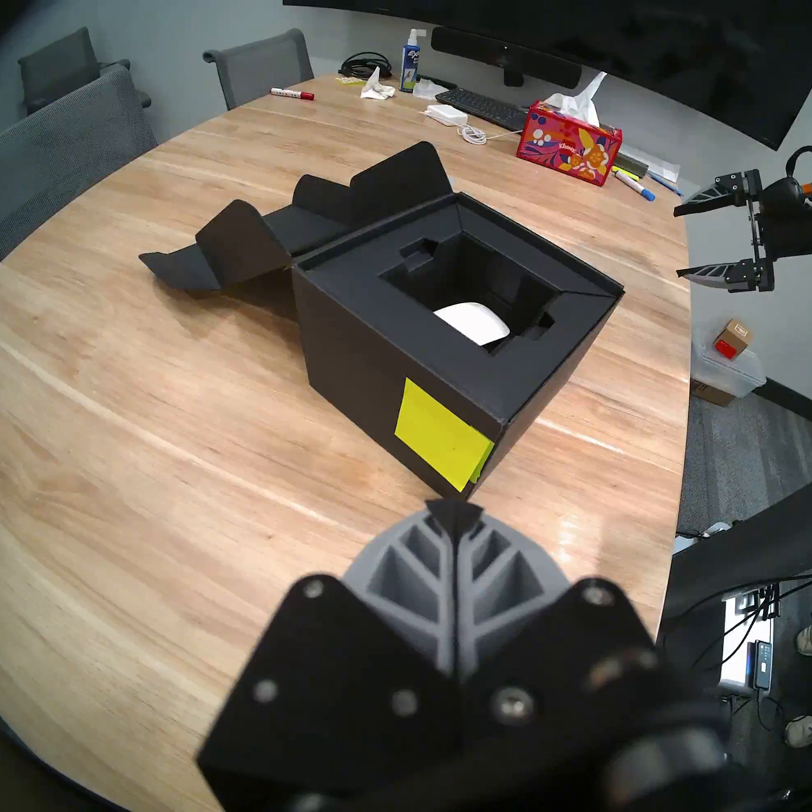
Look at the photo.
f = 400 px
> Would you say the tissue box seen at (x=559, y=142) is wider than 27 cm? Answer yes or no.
No
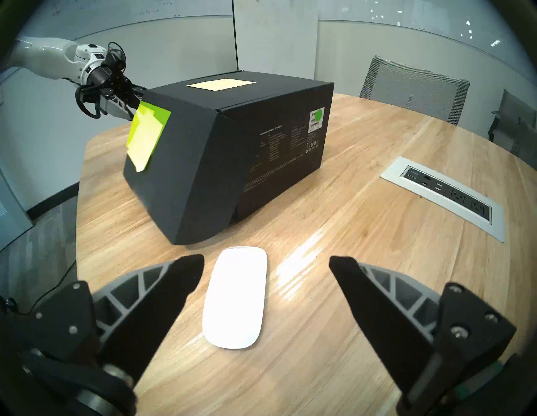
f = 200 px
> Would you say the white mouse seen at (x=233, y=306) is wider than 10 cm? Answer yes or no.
No
